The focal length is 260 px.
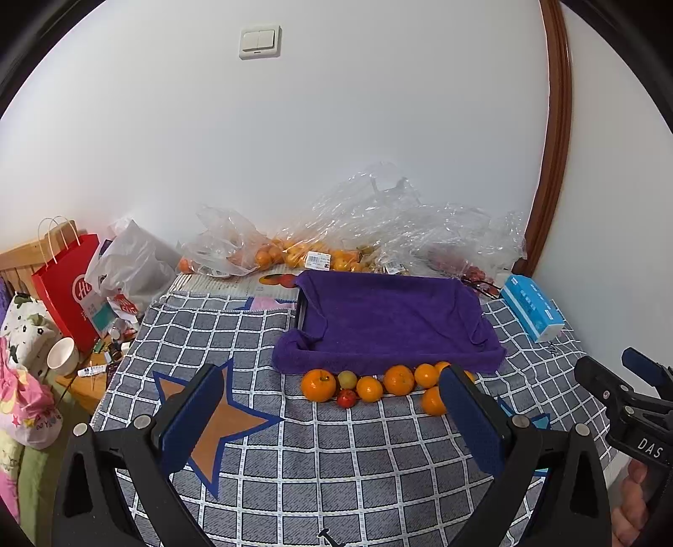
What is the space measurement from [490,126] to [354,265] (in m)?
0.506

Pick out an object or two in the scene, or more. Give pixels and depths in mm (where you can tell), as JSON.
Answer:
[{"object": "white bowl", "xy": [63, 356]}, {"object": "red paper bag", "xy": [63, 286]}, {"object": "purple towel", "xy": [391, 320], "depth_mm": 440}, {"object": "small red fruit", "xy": [346, 398], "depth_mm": 298}]

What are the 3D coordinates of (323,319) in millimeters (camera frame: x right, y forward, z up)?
(-13, 422, -45)

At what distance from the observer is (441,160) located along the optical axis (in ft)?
1.705

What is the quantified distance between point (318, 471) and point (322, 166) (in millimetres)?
555

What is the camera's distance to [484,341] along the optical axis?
37.9cm

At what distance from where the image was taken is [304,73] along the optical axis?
0.396 meters

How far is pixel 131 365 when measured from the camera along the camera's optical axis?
0.300 m

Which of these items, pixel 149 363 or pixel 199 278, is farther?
pixel 199 278

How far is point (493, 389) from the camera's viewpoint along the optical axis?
315 millimetres

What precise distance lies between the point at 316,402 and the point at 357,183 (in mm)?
392

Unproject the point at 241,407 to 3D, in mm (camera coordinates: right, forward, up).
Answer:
(-113, 286, -143)

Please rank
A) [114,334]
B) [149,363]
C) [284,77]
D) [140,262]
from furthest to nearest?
[114,334] → [140,262] → [284,77] → [149,363]

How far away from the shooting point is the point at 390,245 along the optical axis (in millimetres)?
522

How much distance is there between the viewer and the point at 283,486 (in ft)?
0.686

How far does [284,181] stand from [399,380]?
0.470 meters

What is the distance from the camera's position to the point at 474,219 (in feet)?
1.338

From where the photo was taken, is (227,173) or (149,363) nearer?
(149,363)
